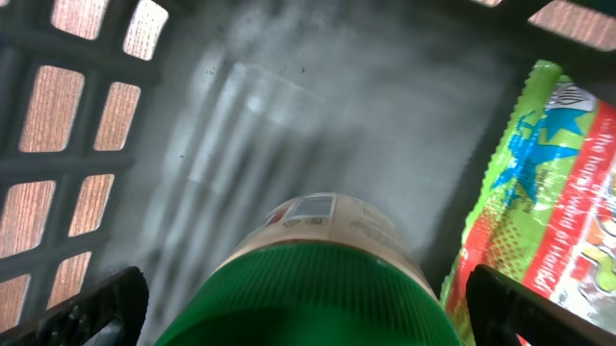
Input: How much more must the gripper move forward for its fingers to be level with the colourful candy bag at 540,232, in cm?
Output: 1.0cm
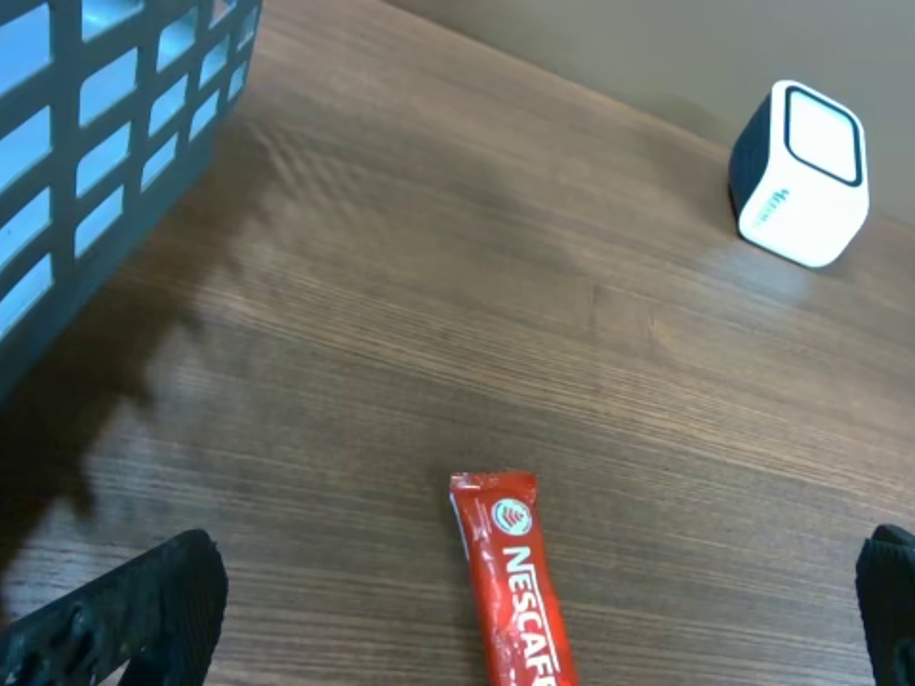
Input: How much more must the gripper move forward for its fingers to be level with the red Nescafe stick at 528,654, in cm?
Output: 5.6cm
